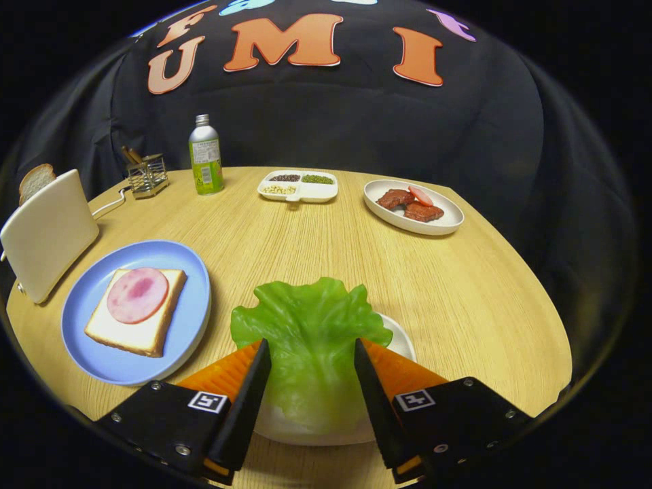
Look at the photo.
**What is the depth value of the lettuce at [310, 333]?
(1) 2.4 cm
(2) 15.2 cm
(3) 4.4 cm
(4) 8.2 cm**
(2)

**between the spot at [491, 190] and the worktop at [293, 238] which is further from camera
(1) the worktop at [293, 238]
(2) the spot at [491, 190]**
(2)

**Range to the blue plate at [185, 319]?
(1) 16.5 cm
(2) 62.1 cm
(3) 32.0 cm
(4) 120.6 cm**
(1)

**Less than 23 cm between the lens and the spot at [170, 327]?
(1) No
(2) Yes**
(2)

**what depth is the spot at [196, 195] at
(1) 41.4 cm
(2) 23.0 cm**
(1)

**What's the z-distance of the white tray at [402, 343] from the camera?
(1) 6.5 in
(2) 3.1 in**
(1)

